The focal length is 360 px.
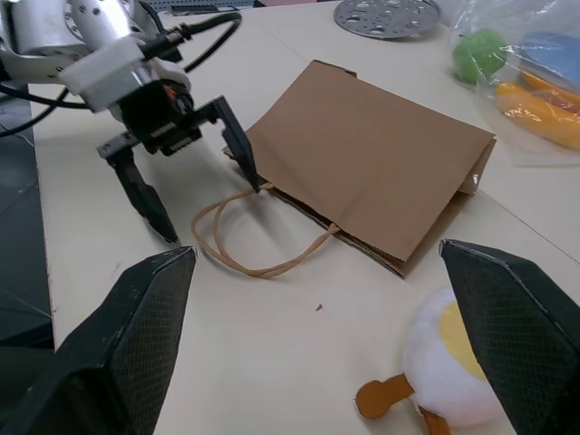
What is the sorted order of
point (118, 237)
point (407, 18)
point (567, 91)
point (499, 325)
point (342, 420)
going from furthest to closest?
point (407, 18)
point (567, 91)
point (118, 237)
point (342, 420)
point (499, 325)

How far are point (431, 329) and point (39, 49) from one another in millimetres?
338

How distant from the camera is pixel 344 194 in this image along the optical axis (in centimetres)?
31.7

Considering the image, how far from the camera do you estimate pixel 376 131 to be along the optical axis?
1.136ft

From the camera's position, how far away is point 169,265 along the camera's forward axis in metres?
0.082

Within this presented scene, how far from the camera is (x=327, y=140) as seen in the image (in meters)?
0.350

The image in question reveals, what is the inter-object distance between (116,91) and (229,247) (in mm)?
145

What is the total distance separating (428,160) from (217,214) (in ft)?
0.642

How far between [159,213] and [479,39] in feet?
1.706

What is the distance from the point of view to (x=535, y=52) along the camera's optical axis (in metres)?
0.467

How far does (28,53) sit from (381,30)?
23.30 inches

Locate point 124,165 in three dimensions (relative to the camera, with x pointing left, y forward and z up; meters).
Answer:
(0.122, 0.271, 0.040)

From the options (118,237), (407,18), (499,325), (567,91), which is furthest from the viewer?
(407,18)

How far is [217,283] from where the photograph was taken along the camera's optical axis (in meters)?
0.274

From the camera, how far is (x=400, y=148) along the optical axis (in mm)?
333

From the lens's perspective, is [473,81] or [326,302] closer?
[326,302]

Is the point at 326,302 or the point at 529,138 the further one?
the point at 529,138

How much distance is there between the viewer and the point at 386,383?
19.6 centimetres

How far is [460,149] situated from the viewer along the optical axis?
0.321 meters

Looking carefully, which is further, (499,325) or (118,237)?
(118,237)

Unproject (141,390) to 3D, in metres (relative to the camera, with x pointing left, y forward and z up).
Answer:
(0.026, 0.065, -0.032)

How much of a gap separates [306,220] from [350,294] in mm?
83

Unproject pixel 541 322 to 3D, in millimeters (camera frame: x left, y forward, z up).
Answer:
(-46, 63, -19)
